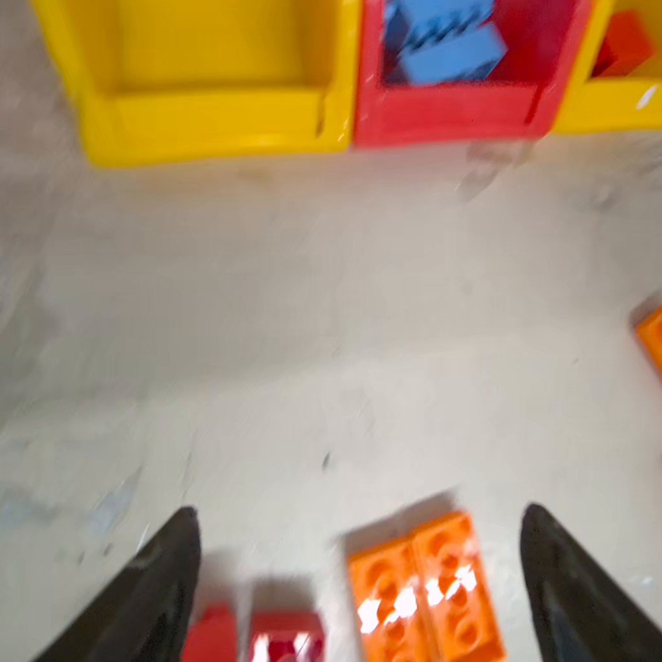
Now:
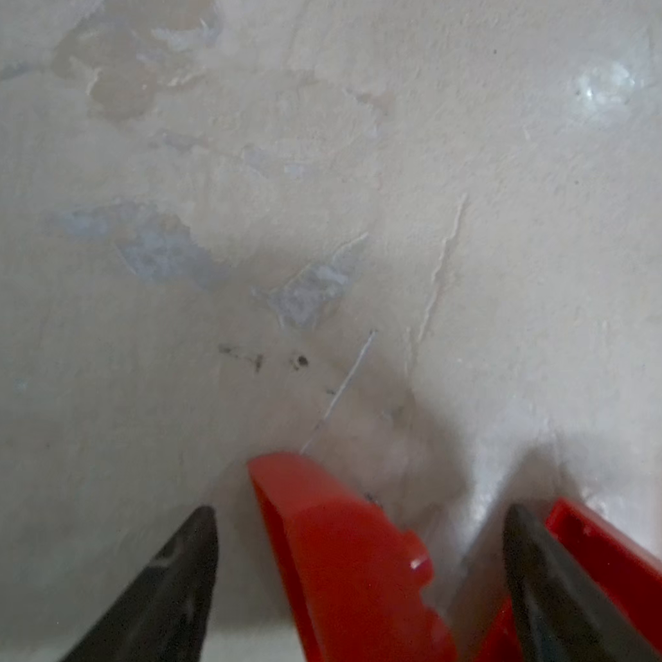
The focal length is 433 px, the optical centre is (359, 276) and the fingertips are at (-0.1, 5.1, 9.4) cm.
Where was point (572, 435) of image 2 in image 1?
[274, 547]
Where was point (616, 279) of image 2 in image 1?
[285, 452]
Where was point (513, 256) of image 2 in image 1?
[226, 456]
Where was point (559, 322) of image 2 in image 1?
[256, 485]
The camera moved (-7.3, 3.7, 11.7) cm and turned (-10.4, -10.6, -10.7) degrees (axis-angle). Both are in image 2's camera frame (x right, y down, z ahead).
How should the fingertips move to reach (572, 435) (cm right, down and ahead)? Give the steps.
Match in image 1: (274, 547)
Lens distortion: small
Corrected for the turn = (274, 547) rotated by (10.4, 10.6, 10.7) degrees = (322, 432)
Disparity in x = 322 - 572 = -250 px
Pixels from centre = 322 - 359 = -37 px
Depth = (focal length * move right - pixels from centre * move ahead) / disparity = (433 * (-7.3) - (-37) * 11.7) / (-250) = (-3160.9 - (-432.9)) / (-250) = -2728 / (-250) = 10.9 cm
Right of the camera ~ 5.4 cm
Down from the camera ~ 3.8 cm
Offset = (right, down, depth) - fingertips = (5.4, 3.8, 10.9) - (-0.1, 5.1, 9.4) = (5.5, -1.3, 1.5) cm
Between the fingers? no
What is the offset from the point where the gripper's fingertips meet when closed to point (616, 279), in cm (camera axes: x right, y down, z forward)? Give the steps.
Match in image 1: (285, 452)
Lens distortion: small
Corrected for the turn = (285, 452) rotated by (10.4, 10.6, 10.7) degrees = (345, 356)
Disparity in x = 345 - 616 = -271 px
Pixels from centre = 345 - 359 = -14 px
Depth = (focal length * move right - pixels from centre * move ahead) / disparity = (433 * (-7.3) - (-14) * 11.7) / (-271) = (-3160.9 - (-163.8)) / (-271) = -2997.1 / (-271) = 11.1 cm
Right of the camera = (x - centre x) * depth / focal length = (616 - 359) * 11.1 / 433 = 6.6 cm
Down from the camera = (y - centre y) * depth / focal length = (279 - 276) * 11.1 / 433 = 0.1 cm
Offset = (right, down, depth) - fingertips = (6.6, 0.1, 11.1) - (-0.1, 5.1, 9.4) = (6.7, -5.0, 1.7) cm
Between the fingers? no
